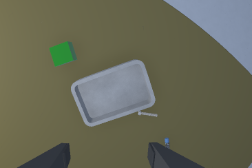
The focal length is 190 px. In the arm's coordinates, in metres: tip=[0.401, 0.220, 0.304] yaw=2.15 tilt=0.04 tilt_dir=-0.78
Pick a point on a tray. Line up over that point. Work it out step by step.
Tray: at (113, 93)
Going straight down, the gripper lands at: (113, 85)
Gap right in the picture ≈ 0.001 m
Gap up in the picture ≈ -0.017 m
Picture right, in the arm's axes = (cos(yaw), sin(yaw)) = (cos(2.15), sin(2.15)) = (-0.547, 0.837)
Picture up, in the arm's axes = (-sin(yaw), cos(yaw)) = (-0.837, -0.547)
Move = gap right · picture right + gap up · picture up = 0.001 · (-0.547, 0.837) + (-0.017) · (-0.837, -0.547) = (0.014, 0.010) m
New position = tip + move = (0.401, 0.220) + (0.014, 0.010) = (0.415, 0.230) m
Length of the move = √(0.014² + 0.010²) = 0.017 m
Lined up to begin with (within 0.02 m)? 0.017 < 0.02, so yes
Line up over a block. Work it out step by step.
Block: at (63, 54)
Going straight down, the gripper lands at: (113, 85)
Gap right in the picture ≈ -0.101 m
Gap up in the picture ≈ 0.074 m
Picture right, in the arm's axes = (cos(yaw), sin(yaw)) = (cos(2.15), sin(2.15)) = (-0.547, 0.837)
Picture up, in the arm's axes = (-sin(yaw), cos(yaw)) = (-0.837, -0.547)
Move = gap right · picture right + gap up · picture up = -0.101 · (-0.547, 0.837) + 0.074 · (-0.837, -0.547) = (-0.007, -0.125) m
New position = tip + move = (0.401, 0.220) + (-0.007, -0.125) = (0.394, 0.095) m
Length of the move = √((-0.007)² + (-0.125)²) = 0.125 m
Lined up to begin with (within 0.02 m)? 0.125 ≥ 0.02, so no
